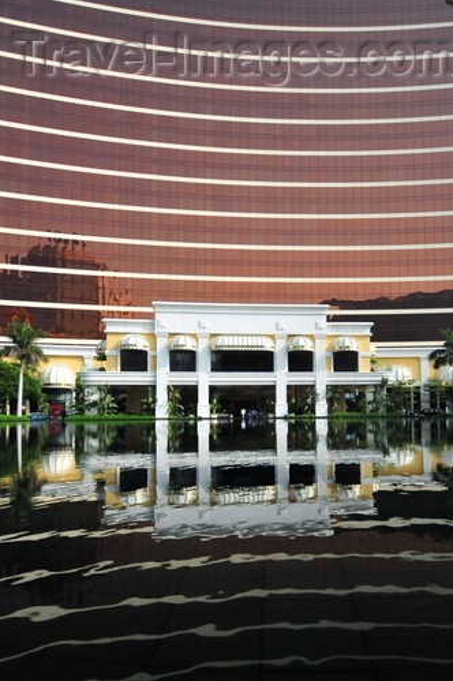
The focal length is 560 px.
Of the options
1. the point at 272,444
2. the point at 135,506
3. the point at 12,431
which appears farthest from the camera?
the point at 12,431

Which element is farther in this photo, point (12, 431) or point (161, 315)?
point (161, 315)

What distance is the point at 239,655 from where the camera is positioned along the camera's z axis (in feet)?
13.1

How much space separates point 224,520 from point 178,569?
8.57 ft

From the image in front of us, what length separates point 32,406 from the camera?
69.4m

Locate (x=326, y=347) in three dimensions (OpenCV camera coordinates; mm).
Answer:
(12297, 866, 67946)

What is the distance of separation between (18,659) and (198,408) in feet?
198

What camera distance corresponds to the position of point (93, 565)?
21.2ft

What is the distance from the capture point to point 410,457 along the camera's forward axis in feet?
59.4

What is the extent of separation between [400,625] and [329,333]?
65.1 meters

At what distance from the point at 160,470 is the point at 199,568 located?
32.1 ft

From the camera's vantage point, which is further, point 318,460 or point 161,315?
point 161,315

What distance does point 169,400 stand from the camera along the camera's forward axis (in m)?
63.5

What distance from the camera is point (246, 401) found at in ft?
241

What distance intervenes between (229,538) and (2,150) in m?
88.1

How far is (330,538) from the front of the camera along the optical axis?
7.41 m

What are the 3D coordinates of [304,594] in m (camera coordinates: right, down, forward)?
(0.78, 2.52, 5.30)

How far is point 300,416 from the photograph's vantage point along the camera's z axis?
60.9 m

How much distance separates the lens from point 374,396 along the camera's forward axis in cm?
6663

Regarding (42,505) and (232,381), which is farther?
(232,381)

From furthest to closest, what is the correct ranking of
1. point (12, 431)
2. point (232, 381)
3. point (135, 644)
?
point (232, 381), point (12, 431), point (135, 644)

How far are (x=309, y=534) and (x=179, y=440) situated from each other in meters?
23.3

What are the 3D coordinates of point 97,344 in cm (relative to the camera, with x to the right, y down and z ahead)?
(-1740, 65, 7629)
